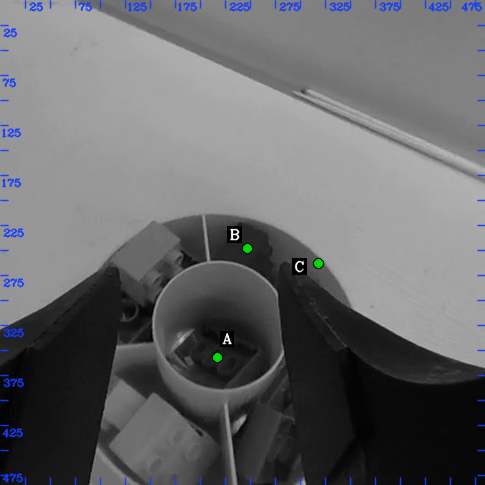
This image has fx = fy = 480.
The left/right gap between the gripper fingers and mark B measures 2 cm right.
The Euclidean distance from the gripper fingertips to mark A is 9 cm.
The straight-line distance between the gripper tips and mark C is 13 cm.
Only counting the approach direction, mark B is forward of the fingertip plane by 7 cm.
